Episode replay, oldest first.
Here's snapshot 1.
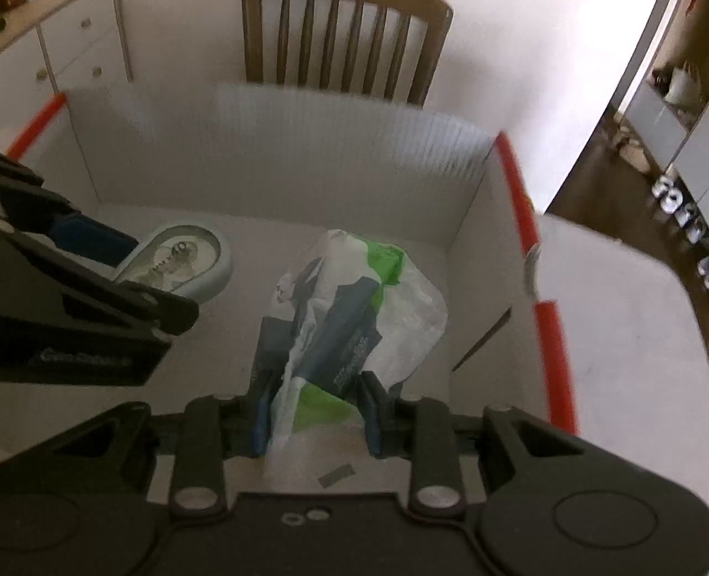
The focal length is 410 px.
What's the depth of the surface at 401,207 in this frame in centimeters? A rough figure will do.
27 cm
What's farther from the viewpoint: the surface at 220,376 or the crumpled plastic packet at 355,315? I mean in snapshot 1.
The surface at 220,376
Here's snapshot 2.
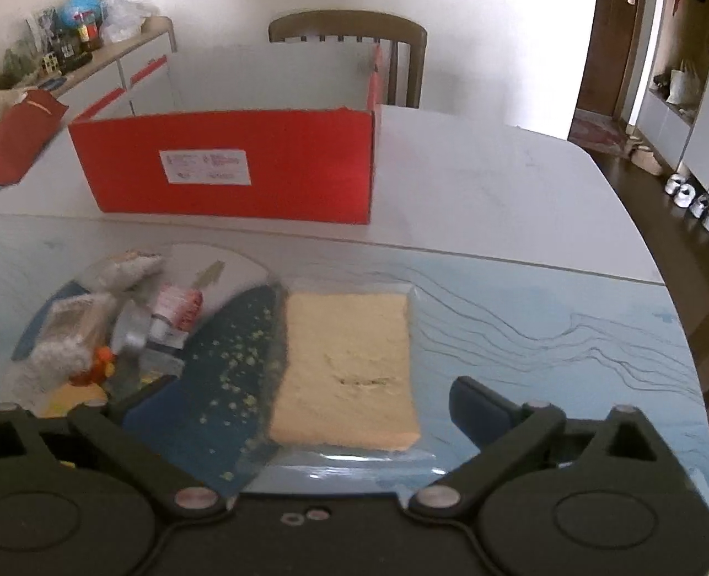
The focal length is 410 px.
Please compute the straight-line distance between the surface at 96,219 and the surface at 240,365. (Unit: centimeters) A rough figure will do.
25 cm
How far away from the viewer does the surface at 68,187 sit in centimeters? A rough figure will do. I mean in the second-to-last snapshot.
23 cm
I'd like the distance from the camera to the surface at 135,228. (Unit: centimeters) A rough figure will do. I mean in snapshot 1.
27 cm
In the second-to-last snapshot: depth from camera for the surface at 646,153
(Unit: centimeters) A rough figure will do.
194 cm
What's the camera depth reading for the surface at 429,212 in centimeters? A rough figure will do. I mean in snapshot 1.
27 cm
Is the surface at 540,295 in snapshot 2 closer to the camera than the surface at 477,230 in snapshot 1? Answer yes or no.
No
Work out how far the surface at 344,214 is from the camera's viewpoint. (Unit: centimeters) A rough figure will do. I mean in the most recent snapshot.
34 cm
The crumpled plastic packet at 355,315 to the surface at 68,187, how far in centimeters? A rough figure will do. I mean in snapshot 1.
23 cm
